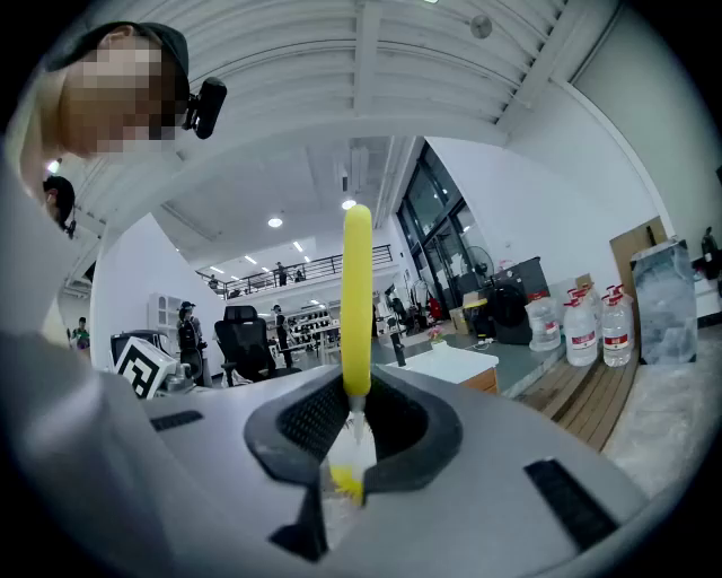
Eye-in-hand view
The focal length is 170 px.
Camera-to-spot at (291, 260) range?
Answer:
6.6 m
Between the yellow brush at pixel (358, 283) and the spot at (331, 173), which is further from where the shot was taken?
Answer:
the spot at (331, 173)
quick q: the spot at (345, 167) under 6.7 m from the cam?
Answer:
yep
How far is the yellow brush at pixel (358, 283) located from the spot at (336, 228)?
Answer:
7.1 m
Is the distance from the camera to the spot at (511, 336) greater than the distance to the spot at (287, 167)?
Answer:
nope
How far is it from the spot at (291, 260) over to the spot at (511, 336)?
Answer:
7.0 m
What's the camera's distance to the spot at (336, 228)?
Answer:
6.8 m
